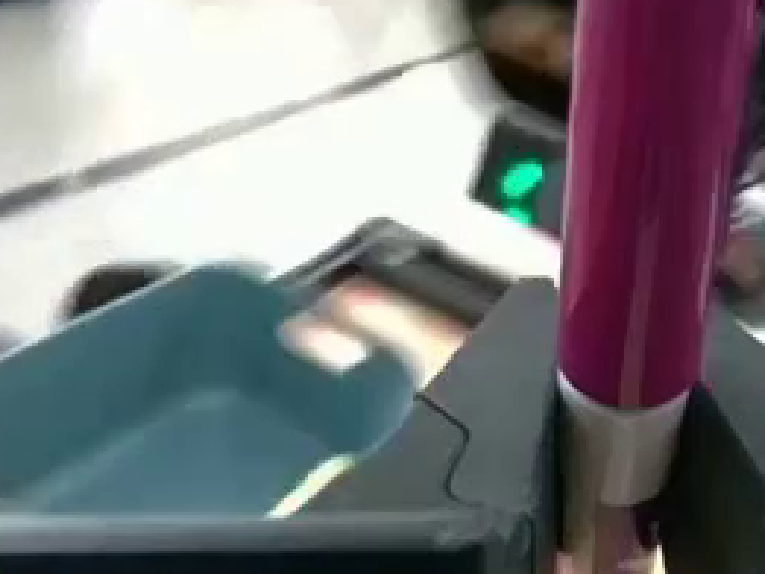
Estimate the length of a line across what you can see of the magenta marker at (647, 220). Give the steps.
Physical size ≈ 1.1 cm
Opposite edges: (568, 212), (722, 228)
Size in pixels = √((722 - 568)² + (228 - 212)²) = 155 px
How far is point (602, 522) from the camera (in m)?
0.083
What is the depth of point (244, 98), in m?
3.247
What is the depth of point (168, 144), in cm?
276.7
